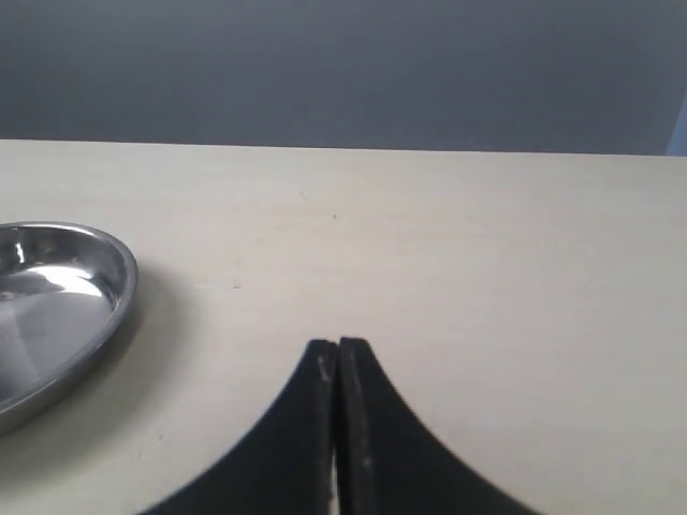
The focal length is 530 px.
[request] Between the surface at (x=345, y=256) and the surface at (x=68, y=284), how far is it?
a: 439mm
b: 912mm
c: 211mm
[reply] c
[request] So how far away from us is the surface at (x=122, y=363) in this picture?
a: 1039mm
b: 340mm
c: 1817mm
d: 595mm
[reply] b
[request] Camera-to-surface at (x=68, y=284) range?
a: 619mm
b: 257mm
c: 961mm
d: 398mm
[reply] d
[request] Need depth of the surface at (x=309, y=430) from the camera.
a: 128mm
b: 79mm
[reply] b
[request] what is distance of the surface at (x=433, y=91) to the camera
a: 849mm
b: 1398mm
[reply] a
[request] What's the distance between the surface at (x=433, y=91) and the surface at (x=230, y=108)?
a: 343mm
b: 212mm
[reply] a
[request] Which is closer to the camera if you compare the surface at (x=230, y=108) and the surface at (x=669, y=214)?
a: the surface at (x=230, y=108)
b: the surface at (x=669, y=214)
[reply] b
